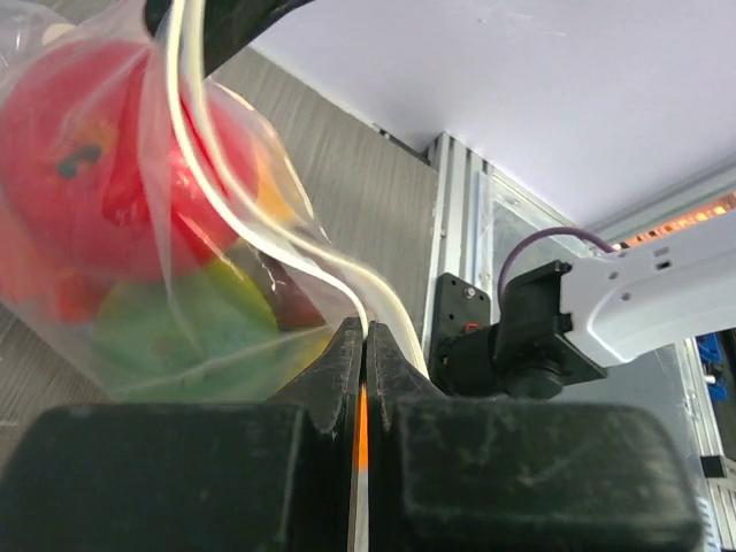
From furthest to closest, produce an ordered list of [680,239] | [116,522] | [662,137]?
[662,137]
[680,239]
[116,522]

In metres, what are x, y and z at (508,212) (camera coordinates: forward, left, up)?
(0.590, -0.184, 0.086)

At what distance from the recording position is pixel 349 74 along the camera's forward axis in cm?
52.1

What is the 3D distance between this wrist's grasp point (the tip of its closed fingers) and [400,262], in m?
0.302

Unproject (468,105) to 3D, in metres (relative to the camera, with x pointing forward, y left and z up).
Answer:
(0.541, -0.121, 0.208)

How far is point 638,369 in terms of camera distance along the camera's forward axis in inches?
24.99

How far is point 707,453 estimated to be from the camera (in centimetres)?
65.8

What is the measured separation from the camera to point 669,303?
257mm

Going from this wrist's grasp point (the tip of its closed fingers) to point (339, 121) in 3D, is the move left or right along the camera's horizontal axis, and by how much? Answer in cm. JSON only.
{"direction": "left", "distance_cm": 2.8}

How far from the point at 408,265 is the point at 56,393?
12.02 inches

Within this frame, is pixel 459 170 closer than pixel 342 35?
No

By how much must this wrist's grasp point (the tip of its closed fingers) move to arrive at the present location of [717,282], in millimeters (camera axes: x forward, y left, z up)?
(92, -191, 15)

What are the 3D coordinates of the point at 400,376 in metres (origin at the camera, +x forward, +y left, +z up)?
(0.096, -0.007, -0.021)

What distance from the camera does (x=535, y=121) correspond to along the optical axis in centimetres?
54.7

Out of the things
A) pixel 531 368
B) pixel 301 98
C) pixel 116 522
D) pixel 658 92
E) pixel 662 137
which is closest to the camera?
pixel 116 522

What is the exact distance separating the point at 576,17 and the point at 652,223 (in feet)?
1.016

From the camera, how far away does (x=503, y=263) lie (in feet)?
1.785

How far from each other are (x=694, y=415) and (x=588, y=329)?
0.560 m

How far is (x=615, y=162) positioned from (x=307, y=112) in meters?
0.404

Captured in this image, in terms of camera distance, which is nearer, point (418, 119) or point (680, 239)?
point (680, 239)

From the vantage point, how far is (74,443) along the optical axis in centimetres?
3.3

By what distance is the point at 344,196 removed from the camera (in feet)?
1.438

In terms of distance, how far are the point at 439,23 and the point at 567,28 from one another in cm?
12.8

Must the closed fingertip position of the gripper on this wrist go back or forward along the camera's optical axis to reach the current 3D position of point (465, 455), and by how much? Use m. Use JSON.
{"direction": "back", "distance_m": 0.117}

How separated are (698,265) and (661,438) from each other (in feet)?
0.882

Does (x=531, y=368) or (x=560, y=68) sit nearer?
(x=531, y=368)

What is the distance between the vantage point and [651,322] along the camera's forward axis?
0.884 ft
